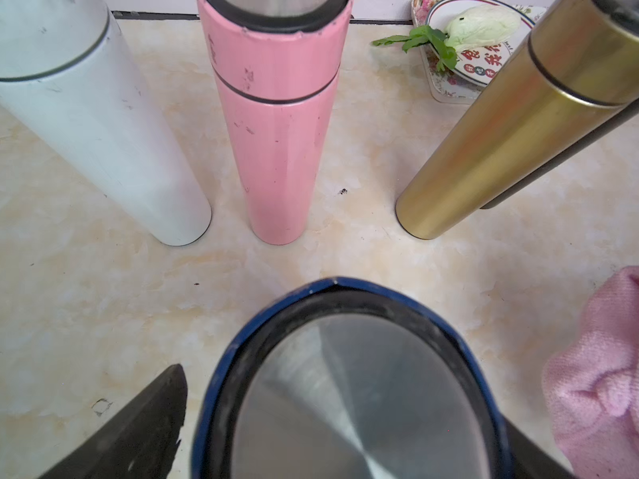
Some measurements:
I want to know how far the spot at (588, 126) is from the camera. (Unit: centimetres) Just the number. 16.0
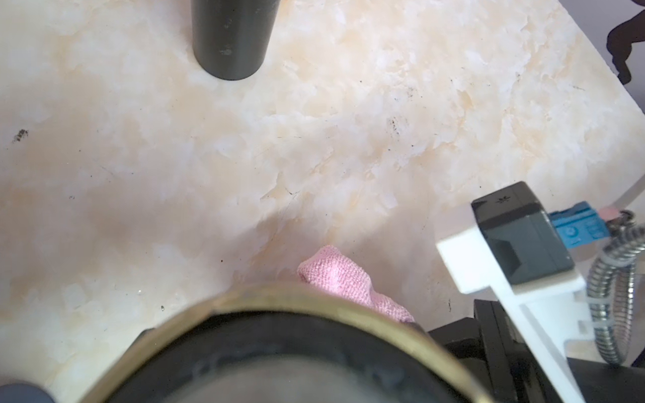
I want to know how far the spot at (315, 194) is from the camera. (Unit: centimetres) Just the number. 29.0
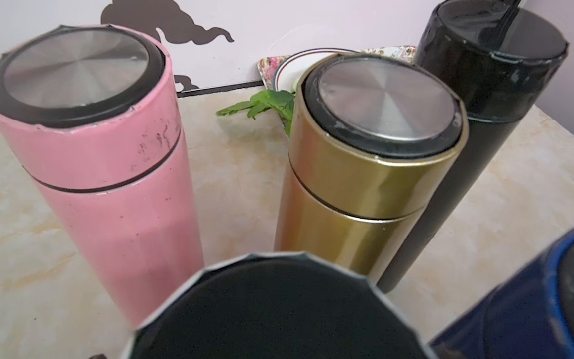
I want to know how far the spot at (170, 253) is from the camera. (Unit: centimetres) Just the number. 16.6
